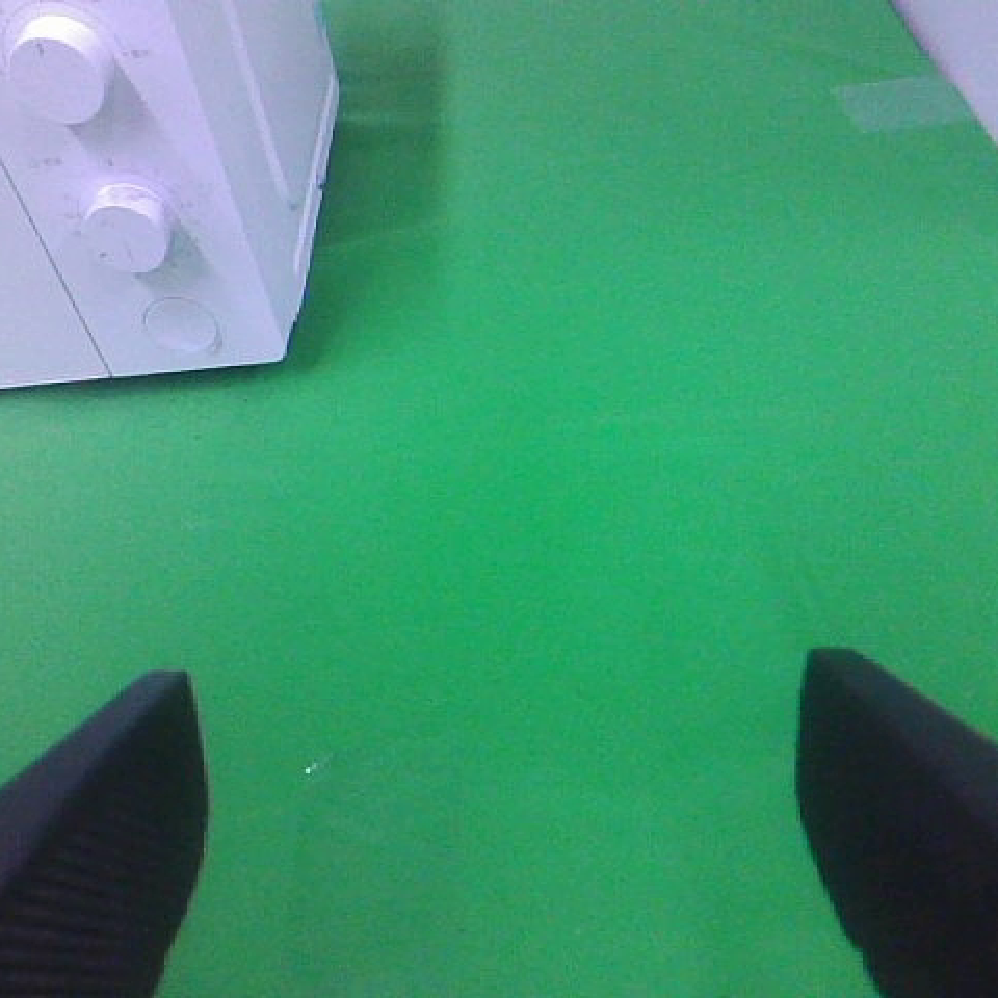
* **the microwave near [71, 188] ahead of fingertips along the tool axis (millimetres):** 372
* **the round button near [61, 67] in-plane gripper correction (millimetres; count left and down as positive):** [153, -70]
* **axial distance tip to the round button near [61, 67] (millimetres):** 329
* **TCP aim correction toward the microwave near [71, 188] (millimetres; positive means left and down):** [171, -21]
